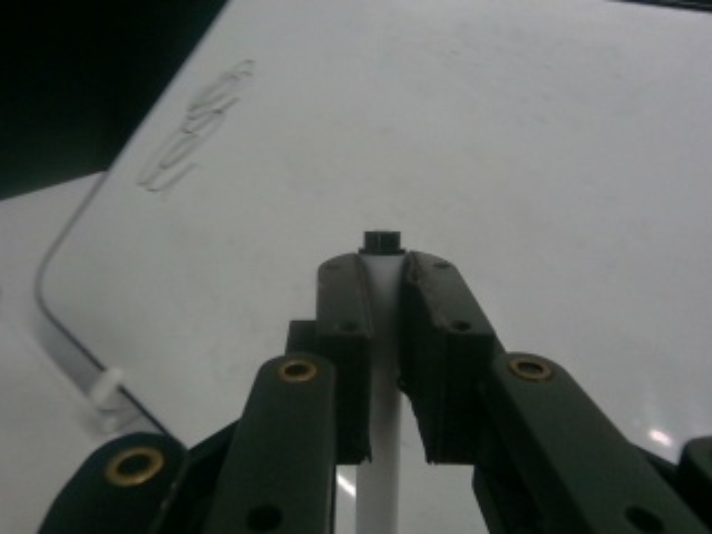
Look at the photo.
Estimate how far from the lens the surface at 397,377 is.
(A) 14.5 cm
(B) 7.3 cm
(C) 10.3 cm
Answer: C
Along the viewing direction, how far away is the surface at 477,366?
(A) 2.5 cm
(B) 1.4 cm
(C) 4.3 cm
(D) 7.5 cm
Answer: D
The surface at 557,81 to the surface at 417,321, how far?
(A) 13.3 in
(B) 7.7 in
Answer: B
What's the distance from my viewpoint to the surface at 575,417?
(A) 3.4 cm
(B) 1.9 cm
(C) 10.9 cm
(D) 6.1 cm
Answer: D
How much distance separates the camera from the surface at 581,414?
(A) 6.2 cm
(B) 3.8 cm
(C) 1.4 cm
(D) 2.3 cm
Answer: A
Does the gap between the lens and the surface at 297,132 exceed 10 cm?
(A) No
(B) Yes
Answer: B
